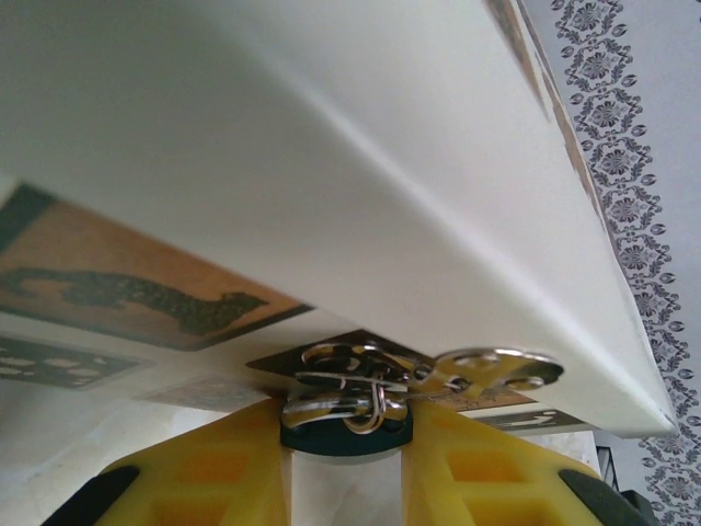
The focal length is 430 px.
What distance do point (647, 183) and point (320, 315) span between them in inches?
23.02

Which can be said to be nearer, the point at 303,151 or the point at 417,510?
the point at 303,151

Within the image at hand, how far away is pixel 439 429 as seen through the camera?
3.03 inches

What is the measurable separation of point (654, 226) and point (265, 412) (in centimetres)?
57.9

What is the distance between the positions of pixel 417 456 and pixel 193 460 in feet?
0.12

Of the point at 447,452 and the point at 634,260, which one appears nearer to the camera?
the point at 447,452

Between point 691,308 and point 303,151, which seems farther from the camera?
point 691,308

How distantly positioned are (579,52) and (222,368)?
0.61 meters

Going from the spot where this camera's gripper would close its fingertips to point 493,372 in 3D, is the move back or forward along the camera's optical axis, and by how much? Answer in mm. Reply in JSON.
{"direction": "back", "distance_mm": 23}

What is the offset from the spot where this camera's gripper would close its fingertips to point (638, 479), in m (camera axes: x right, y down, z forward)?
(0.385, 0.244, 0.464)

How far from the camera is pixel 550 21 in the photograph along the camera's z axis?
538 mm

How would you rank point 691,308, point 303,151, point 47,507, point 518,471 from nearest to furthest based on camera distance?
point 303,151
point 518,471
point 47,507
point 691,308

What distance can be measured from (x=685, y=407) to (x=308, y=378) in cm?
62.3

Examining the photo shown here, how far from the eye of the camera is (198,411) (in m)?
0.13

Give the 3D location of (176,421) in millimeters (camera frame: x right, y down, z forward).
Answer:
(-49, 45, 126)

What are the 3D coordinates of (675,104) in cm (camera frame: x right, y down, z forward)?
(37.3, -18.2, 47.9)

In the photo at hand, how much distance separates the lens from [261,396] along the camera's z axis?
0.337ft

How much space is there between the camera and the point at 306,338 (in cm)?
6.8

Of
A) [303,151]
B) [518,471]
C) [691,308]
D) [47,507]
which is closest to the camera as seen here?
[303,151]

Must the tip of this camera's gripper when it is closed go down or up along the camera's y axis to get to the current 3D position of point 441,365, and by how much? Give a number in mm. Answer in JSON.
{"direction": "up", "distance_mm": 18}

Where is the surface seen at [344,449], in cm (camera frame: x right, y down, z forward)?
(0.0, 3.4, 8.0)

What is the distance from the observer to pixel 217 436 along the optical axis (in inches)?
2.89

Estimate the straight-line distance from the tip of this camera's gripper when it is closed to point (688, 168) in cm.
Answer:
56.8

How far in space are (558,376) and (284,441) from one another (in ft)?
0.16

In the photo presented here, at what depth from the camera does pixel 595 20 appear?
1.675 ft

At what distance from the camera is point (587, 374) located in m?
0.07

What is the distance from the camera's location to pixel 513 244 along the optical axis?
55 millimetres
